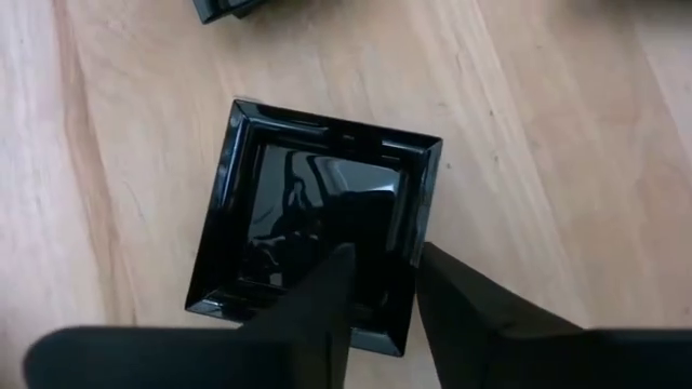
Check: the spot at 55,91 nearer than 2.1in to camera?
No
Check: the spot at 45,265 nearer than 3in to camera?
No
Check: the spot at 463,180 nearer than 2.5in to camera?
No
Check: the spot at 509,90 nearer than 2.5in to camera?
No
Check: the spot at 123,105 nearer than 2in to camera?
No
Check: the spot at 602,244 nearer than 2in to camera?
No
